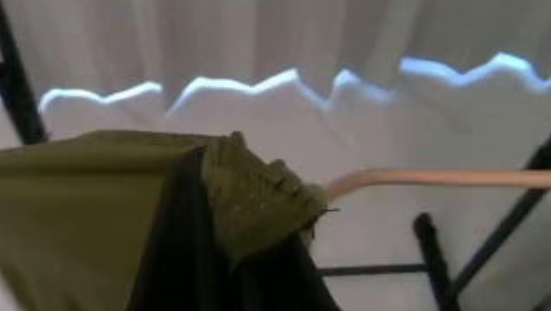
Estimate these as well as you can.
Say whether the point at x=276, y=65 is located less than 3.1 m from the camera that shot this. yes
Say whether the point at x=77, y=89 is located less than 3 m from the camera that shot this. yes
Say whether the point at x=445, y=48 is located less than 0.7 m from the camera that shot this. no
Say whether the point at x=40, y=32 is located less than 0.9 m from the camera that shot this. no
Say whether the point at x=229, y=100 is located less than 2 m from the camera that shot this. yes
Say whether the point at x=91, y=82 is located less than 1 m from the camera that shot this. no
